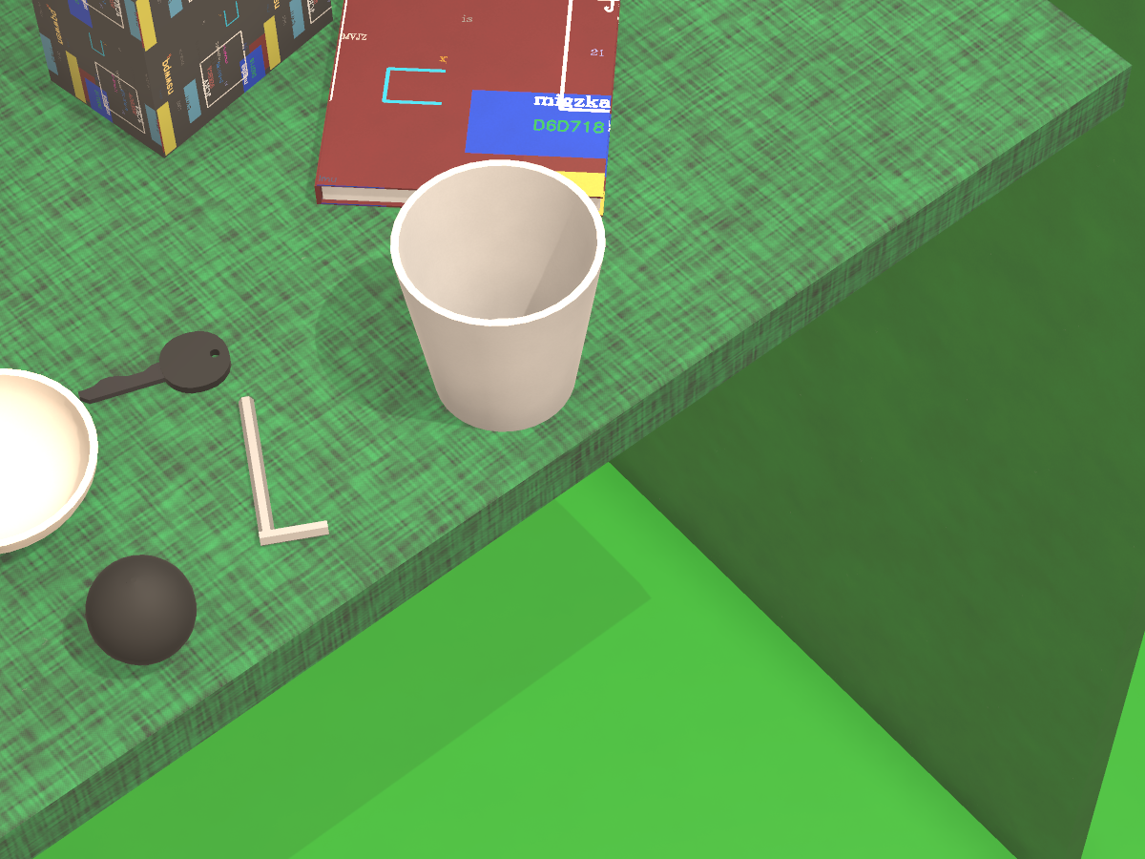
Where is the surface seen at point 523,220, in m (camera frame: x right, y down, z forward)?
(-0.019, -0.079, 1.094)

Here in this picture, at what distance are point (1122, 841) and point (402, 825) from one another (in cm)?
49.9

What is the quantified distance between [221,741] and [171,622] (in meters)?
1.037

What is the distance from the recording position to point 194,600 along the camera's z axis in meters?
1.034

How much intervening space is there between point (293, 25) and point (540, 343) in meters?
0.237

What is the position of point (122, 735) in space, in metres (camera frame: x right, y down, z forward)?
(-0.161, 0.110, 1.029)

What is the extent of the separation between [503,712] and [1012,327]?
59.8 centimetres

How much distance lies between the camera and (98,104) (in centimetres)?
119.7

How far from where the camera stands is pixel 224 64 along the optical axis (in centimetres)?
118.5

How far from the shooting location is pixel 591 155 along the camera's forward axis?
1.170 meters

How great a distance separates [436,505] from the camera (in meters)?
1.085

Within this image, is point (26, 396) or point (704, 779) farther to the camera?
point (704, 779)

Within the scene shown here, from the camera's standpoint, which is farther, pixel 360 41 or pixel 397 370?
pixel 360 41

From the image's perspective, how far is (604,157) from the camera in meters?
1.169

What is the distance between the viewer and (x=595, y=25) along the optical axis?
121.2cm

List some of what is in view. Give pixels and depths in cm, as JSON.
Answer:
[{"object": "hex key", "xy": [261, 487], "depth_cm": 108.5}]

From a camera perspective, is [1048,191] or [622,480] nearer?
[1048,191]

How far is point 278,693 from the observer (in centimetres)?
206.4
